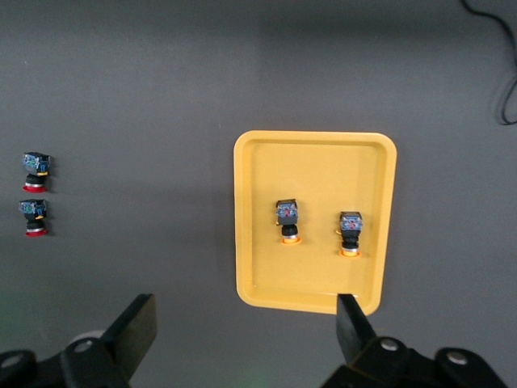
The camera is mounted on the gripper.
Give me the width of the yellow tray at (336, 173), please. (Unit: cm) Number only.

26.6

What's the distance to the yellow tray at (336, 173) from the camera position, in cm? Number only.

54.4

